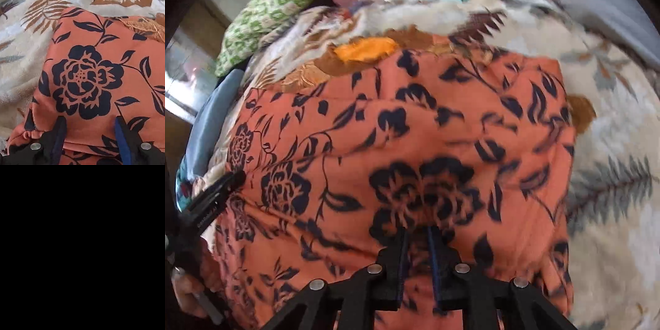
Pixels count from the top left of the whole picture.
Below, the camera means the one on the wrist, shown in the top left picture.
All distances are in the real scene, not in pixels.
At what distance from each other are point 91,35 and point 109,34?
2.3cm

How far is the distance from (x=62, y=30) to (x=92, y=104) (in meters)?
0.095

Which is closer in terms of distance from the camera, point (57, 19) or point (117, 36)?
point (117, 36)

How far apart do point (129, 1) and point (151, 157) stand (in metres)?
0.318

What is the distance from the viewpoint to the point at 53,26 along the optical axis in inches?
8.49

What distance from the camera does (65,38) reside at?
0.155m

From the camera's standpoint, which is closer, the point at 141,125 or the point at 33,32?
the point at 141,125

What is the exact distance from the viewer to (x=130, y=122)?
0.396 ft

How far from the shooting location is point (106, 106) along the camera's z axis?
0.421 ft

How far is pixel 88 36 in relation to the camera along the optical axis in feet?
0.526

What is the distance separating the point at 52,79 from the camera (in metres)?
0.134

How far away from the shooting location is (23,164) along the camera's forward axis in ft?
0.202

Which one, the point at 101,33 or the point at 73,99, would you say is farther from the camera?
the point at 101,33

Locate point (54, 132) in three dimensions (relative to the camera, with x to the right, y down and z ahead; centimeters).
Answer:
(-2.0, 3.5, 9.5)

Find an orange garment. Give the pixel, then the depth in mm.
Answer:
(147,86), 139 mm

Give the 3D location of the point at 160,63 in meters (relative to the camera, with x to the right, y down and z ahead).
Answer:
(0.094, -0.023, 0.154)

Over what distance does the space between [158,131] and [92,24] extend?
14.5 centimetres

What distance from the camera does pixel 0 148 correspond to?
11.5 centimetres
